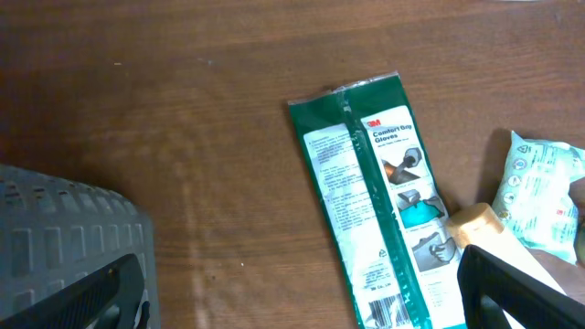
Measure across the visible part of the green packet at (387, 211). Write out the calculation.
Real size ≈ 12.7 cm
Endpoints: (330, 230), (438, 195)
Size in the image = √((438 - 330)² + (230 - 195)²) = 114 px
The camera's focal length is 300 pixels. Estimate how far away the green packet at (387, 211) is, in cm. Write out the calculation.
Depth = focal length · real size / size in the image = 300 · 12.7 / 114 = 33.4 cm
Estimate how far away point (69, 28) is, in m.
0.407
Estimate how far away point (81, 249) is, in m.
0.217
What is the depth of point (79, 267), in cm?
21.1
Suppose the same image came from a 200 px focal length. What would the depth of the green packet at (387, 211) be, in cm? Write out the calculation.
Depth = focal length · real size / size in the image = 200 · 12.7 / 114 = 22.3 cm
